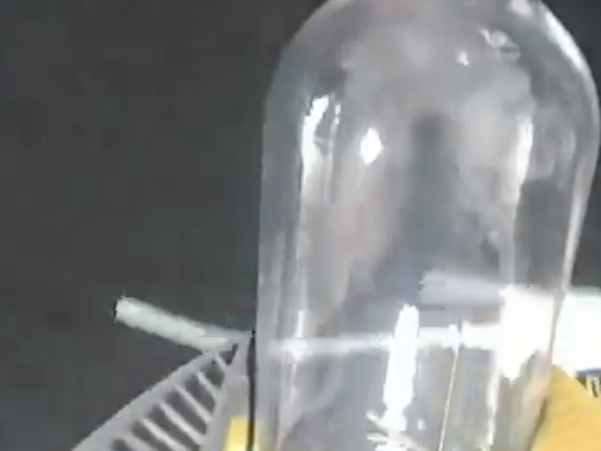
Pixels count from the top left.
Seen from the camera, pixel (588, 30) lies at a depth of 18.3cm.
Seen from the camera, pixel (478, 386) lies at a depth of 9.8cm.
Seen from the camera, pixel (508, 440) lies at a depth of 10.1cm.
Seen from the camera, pixel (576, 338) lies at a depth of 20.5cm.
Seen from the camera, pixel (424, 329) lies at a depth of 9.6cm.
Seen from the camera, pixel (5, 91) lies at a depth of 22.4cm.
Pixel (27, 239) sits 23.6cm from the camera.
As the crow flies, pixel (576, 338) to pixel (478, 386) is 12.0cm.
